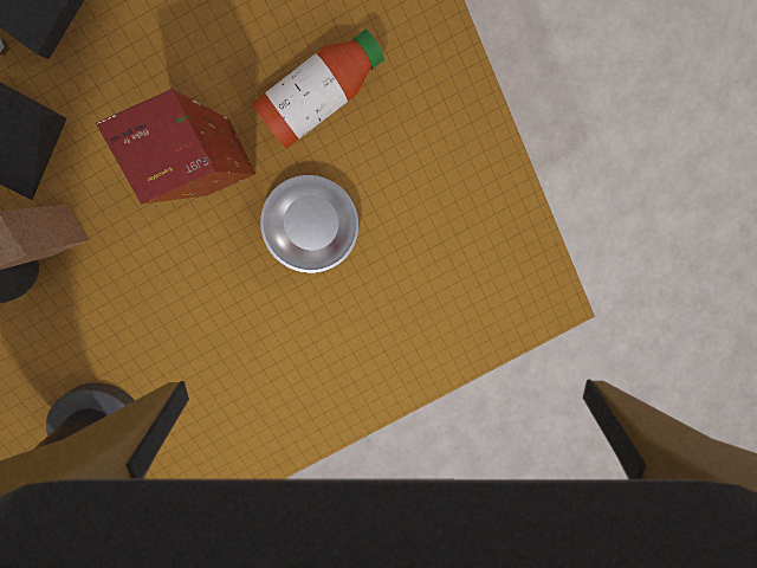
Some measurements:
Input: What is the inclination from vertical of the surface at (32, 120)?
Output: 67 deg
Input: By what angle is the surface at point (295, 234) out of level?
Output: 1 deg
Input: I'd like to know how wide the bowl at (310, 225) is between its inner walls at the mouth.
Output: 89 mm
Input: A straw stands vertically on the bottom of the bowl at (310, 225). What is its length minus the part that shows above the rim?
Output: 20 mm
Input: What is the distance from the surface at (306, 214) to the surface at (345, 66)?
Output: 141 mm
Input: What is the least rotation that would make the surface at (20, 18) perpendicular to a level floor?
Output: 90 deg
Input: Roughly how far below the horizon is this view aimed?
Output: 76 deg
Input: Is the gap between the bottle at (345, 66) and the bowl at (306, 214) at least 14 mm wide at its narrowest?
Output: yes
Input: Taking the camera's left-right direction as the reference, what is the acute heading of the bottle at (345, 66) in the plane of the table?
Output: 36 deg
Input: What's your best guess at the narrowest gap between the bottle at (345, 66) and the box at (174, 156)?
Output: 29 mm
